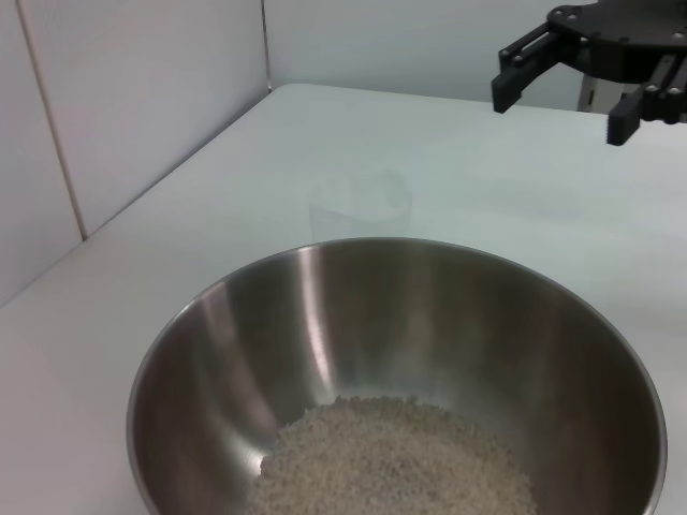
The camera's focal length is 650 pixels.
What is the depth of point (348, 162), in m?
0.651
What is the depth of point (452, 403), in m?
0.379
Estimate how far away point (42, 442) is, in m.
0.373
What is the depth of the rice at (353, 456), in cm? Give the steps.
Actual size ≈ 13.0 cm
Edge pixels: (267, 456), (511, 456)
Size in pixels = 511 − 267 = 244 px
Depth = focal length × actual size ÷ size in pixels = 650 × 13.0 ÷ 244 = 34.6 cm
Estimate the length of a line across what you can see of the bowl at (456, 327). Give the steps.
Actual size ≈ 22.2 cm
Edge pixels: (137, 376), (648, 376)
Size in pixels = 648 − 137 = 511 px
